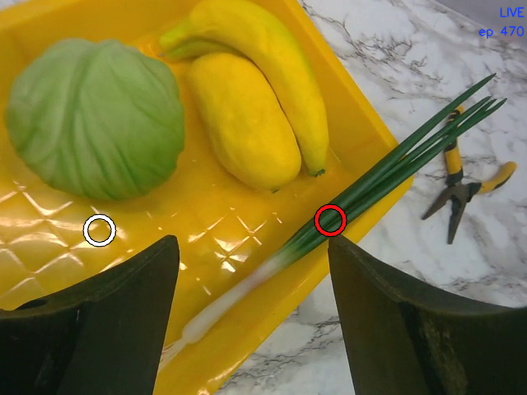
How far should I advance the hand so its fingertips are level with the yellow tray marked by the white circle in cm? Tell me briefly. Around 5.2 cm forward.
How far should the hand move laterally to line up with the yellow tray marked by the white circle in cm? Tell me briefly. From here, 11.4 cm to the left.
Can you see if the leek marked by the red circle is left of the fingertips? no
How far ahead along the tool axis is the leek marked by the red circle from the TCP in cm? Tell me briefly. Approx. 6.2 cm.
